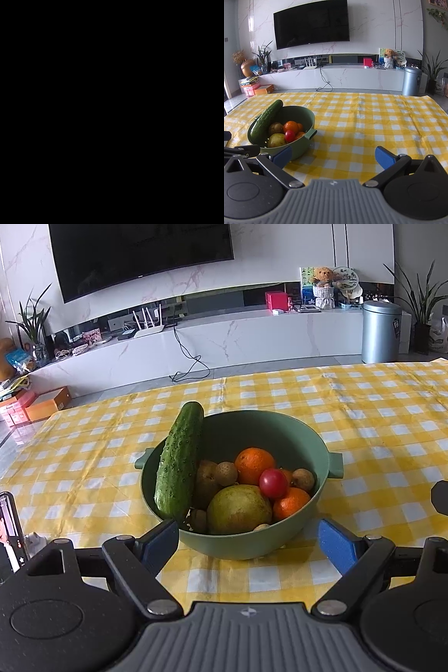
Which is at a greater distance from the camera, the green bowl seen at (296, 436) or the long cucumber seen at (179, 464)?
The green bowl

Estimate the distance between the camera and the point at (369, 326). Measure in cm. Roughly is fine.
146 centimeters

Seen from the camera, which is farther off, the little red tomato seen at (273, 482) or the point at (307, 514)?
The little red tomato seen at (273, 482)

What's the z-distance of the pear seen at (239, 510) from the camera? Measure in cm. Roughly is fine.
27 centimeters

How long would a straight line from the green bowl seen at (296, 436) to the point at (270, 275) be? Measure in cm. Roughly is fine.
177 centimeters

Let me check the distance from the point at (215, 237) to the point at (307, 514). Measure in cm. Roughly is fine.
181 centimeters

